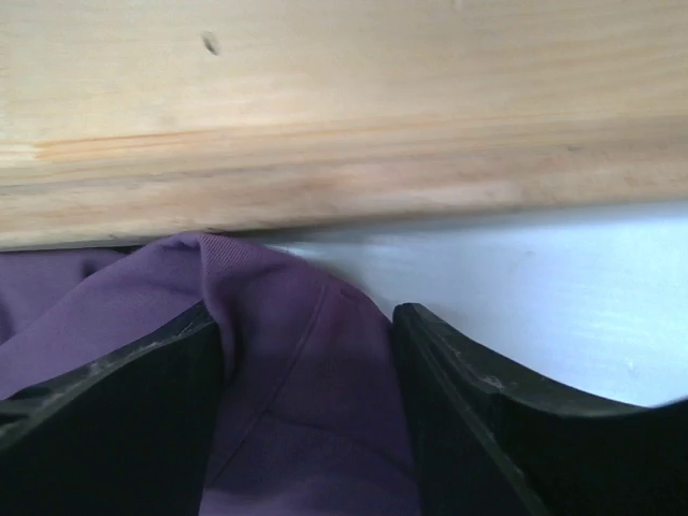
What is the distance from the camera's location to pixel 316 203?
0.397 feet

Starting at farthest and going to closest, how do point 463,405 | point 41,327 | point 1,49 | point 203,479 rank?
point 1,49 → point 41,327 → point 203,479 → point 463,405

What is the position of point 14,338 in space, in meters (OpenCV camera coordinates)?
(-0.105, 0.026, 0.141)

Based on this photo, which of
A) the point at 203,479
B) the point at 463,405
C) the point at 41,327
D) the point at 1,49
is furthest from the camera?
the point at 1,49

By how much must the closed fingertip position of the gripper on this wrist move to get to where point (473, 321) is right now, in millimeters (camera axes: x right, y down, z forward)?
(58, 6, 25)

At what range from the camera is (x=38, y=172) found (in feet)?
0.52

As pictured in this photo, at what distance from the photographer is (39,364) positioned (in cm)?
13.9

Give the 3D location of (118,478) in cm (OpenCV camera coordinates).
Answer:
(-3.3, 3.2, 6.6)

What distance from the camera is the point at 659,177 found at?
126 millimetres

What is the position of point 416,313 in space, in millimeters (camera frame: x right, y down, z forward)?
(20, 16, 132)

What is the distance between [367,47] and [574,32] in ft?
0.25

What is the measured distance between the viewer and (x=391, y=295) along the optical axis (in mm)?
172

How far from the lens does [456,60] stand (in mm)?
168

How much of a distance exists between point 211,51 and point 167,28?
0.02 meters

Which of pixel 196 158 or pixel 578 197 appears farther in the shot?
pixel 196 158

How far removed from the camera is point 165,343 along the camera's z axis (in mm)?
101

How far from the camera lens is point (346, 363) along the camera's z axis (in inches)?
5.52

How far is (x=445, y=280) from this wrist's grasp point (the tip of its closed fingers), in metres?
0.05

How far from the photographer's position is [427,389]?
0.11 meters

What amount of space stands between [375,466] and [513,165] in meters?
0.10

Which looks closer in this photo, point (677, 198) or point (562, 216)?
point (677, 198)

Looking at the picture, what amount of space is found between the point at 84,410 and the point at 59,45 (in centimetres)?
15.2

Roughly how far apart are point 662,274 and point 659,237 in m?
0.01

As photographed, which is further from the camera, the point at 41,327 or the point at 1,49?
the point at 1,49

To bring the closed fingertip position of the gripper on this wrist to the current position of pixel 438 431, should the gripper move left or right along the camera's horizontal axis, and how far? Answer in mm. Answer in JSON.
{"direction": "right", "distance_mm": 30}

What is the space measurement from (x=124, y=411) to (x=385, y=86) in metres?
0.14

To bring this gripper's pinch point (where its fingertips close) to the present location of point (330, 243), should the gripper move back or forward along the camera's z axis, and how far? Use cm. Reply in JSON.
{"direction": "forward", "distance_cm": 2.1}
